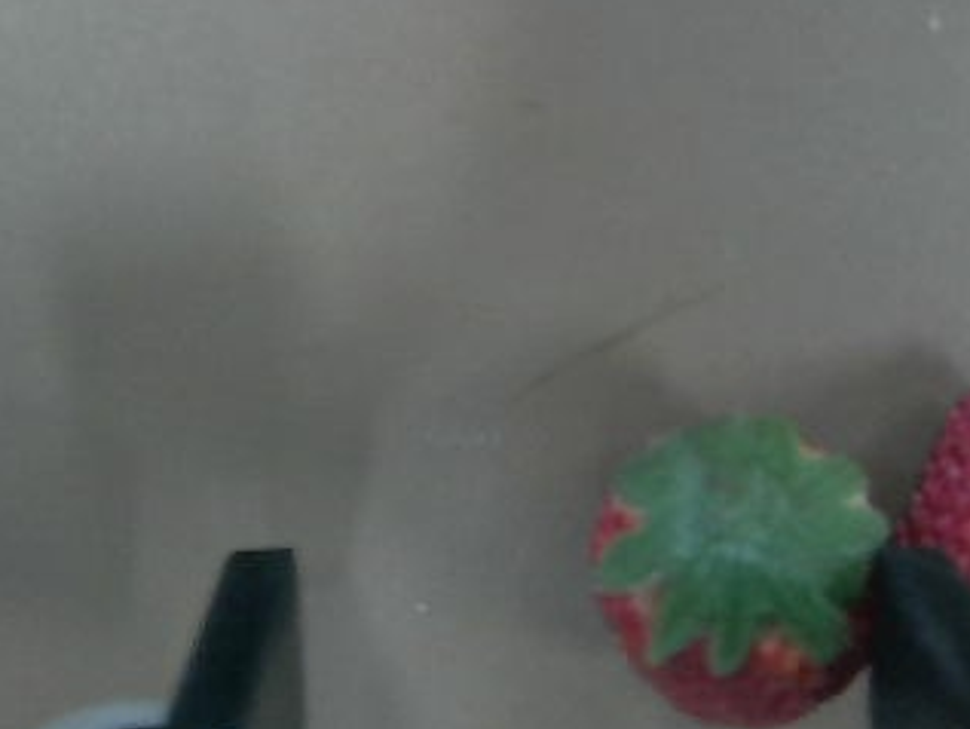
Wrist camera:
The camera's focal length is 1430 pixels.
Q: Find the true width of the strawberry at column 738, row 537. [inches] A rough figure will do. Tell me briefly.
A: roughly 1 in
